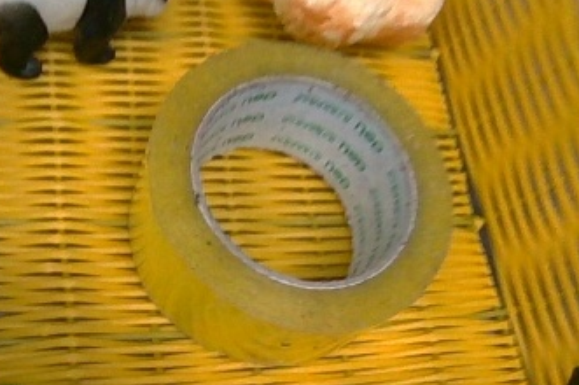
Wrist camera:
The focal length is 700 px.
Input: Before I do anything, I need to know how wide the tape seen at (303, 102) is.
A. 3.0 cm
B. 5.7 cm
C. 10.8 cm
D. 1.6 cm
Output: C
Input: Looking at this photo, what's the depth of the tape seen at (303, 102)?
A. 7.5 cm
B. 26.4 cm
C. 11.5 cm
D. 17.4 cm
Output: B
